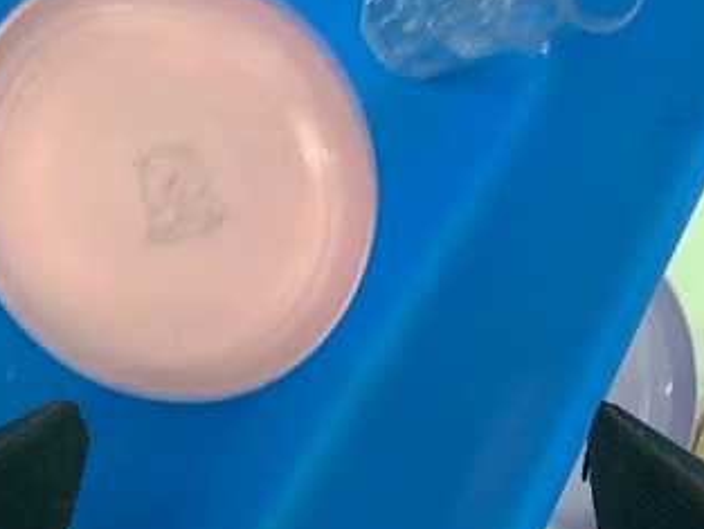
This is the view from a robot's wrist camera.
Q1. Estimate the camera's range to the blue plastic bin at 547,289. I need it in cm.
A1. 43.0 centimeters

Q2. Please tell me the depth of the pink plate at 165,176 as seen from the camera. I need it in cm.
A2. 42.1 centimeters

